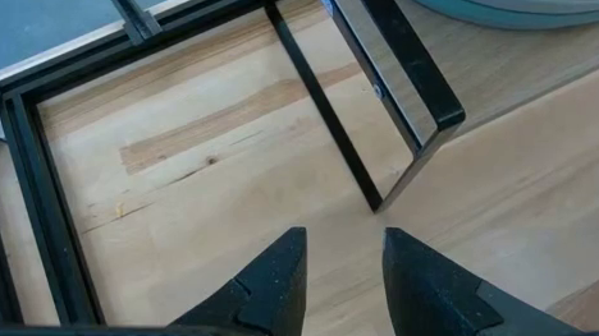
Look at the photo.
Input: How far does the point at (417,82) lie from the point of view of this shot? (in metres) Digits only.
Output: 0.143
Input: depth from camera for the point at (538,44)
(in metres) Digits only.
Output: 0.180
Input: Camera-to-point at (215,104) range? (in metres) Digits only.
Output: 0.346
